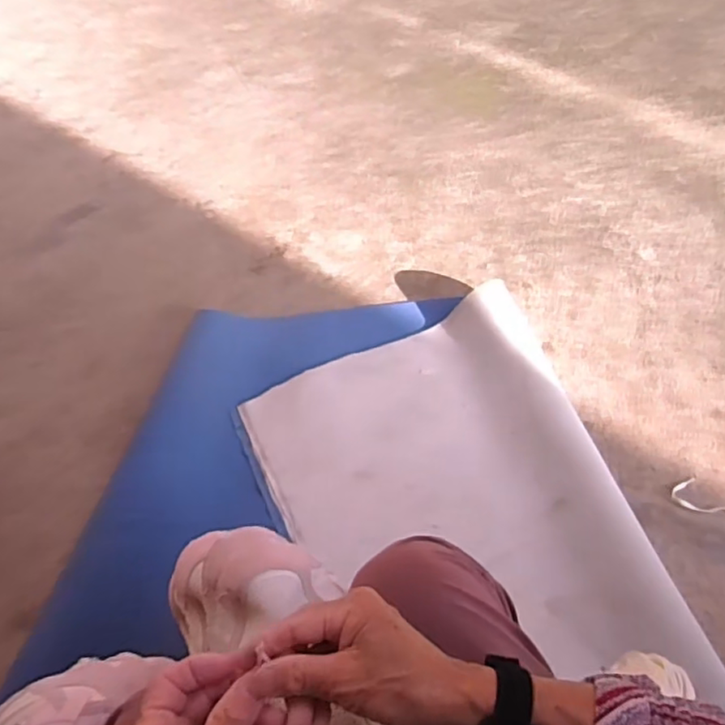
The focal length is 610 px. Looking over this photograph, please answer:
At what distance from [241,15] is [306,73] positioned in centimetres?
37.6

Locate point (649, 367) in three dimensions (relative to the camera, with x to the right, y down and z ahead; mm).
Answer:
(585, 11, 1165)

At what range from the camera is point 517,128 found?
171.6 cm

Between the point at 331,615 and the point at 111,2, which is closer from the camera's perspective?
the point at 331,615

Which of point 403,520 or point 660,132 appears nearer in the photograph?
point 403,520

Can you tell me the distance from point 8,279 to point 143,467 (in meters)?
0.68

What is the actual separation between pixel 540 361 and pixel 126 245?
95.9cm

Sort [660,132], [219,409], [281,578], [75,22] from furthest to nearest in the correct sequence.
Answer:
[75,22] > [660,132] > [219,409] > [281,578]

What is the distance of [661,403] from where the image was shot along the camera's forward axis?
3.641ft

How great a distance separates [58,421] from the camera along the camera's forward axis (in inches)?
45.25

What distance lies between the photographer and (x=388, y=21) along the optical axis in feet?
6.91

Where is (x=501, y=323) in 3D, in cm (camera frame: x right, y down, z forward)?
(26.9, -7.2, 113.3)

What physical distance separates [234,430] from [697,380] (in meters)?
0.90

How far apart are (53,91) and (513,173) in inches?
50.44

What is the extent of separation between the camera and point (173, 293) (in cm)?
136.2

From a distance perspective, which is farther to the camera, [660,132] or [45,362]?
[660,132]

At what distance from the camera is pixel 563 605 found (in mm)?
901

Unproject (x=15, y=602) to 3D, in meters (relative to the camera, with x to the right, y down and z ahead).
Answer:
(-0.489, 0.349, 0.933)

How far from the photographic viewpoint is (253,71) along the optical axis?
6.198ft

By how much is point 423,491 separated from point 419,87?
1.31 m

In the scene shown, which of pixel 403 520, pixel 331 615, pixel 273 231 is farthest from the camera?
pixel 273 231

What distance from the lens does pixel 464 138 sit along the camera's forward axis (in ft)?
5.45

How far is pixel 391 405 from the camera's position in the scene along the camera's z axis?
3.653ft
